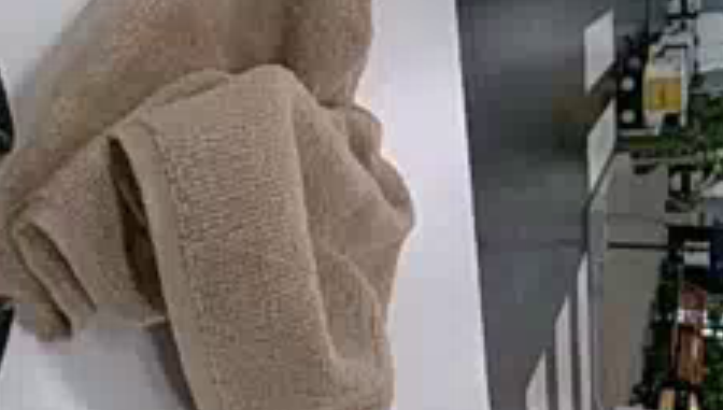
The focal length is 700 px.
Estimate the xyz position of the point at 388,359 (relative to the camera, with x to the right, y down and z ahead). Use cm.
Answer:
(1.0, 6.1, 27.9)

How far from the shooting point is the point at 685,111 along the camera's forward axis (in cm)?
912.2

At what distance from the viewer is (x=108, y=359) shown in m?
0.258

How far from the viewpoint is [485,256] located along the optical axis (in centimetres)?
378.5

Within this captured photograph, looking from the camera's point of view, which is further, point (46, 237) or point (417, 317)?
point (417, 317)

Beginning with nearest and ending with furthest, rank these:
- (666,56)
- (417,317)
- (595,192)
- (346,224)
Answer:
(346,224) → (417,317) → (595,192) → (666,56)

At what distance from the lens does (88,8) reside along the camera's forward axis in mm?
251

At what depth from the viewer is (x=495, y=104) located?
12.805ft

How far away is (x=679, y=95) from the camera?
839.2 cm

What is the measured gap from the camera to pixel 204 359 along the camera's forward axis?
0.766ft

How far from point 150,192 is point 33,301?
0.203 ft

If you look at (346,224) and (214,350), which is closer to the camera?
(214,350)

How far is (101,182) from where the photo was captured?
0.217m

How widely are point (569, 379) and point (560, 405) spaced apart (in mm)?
366

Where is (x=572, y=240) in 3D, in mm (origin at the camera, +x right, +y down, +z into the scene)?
(1687, 296, 6016)

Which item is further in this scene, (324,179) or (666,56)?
(666,56)

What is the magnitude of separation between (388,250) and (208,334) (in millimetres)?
138

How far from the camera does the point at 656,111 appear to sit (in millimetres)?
8490

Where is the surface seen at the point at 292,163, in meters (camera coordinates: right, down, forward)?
(-0.024, -0.014, 0.234)

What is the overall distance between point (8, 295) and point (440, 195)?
390mm

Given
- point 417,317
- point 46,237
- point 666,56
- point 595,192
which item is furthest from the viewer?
point 666,56

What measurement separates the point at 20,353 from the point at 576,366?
6240mm

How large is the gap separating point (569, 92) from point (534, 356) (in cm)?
221.0
